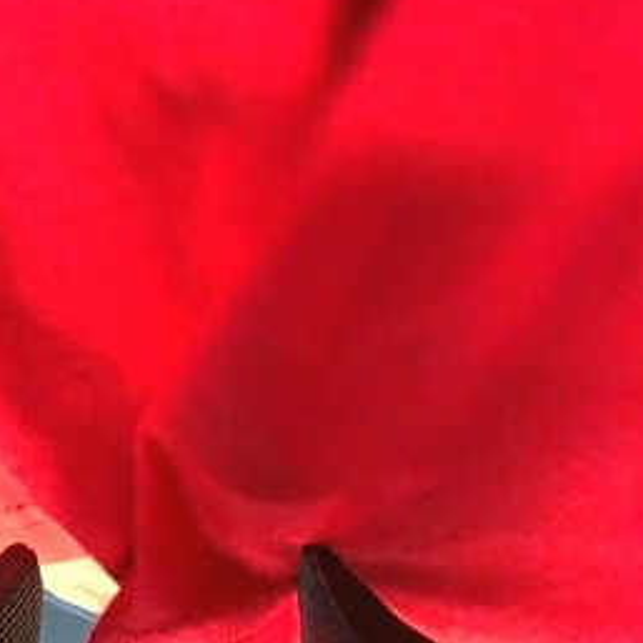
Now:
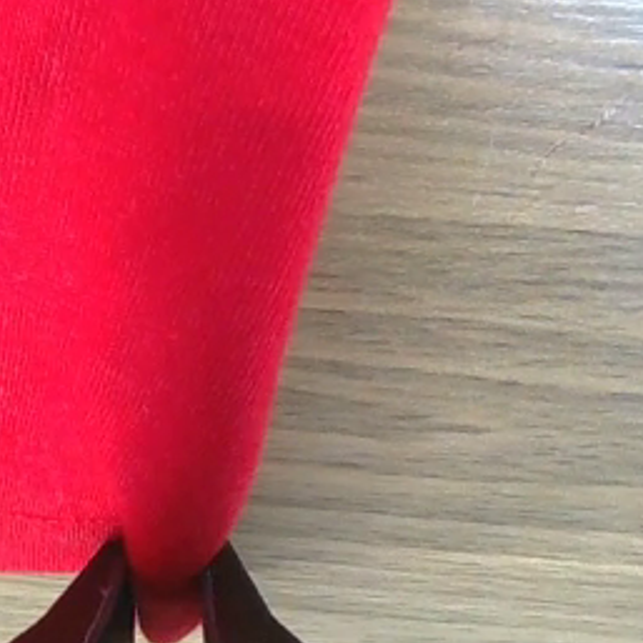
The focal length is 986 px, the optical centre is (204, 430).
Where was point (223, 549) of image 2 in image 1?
on the gripper
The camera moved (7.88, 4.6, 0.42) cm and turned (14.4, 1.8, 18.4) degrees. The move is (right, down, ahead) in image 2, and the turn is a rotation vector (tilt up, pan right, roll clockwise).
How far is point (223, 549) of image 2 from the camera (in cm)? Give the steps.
Same point in image 1: it moves with the camera, so can't triangulate
Depth by eye ≈ 14.0 cm
